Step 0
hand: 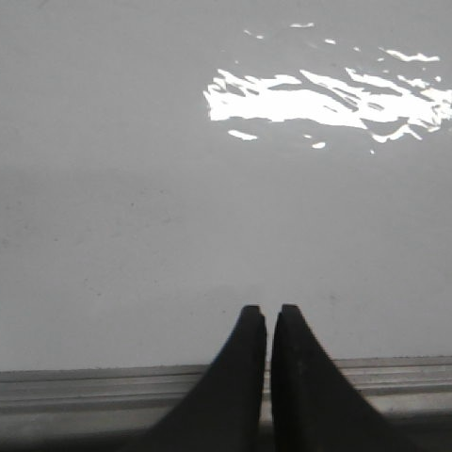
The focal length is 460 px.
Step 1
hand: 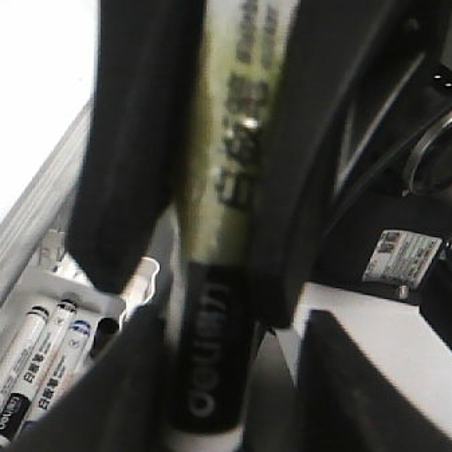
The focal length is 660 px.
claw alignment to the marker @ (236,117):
Right: 0.0 inches, then up: 1.8 inches.
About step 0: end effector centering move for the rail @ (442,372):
Right: 2.4 inches, then down: 1.6 inches.
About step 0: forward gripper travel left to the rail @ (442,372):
1.4 inches.
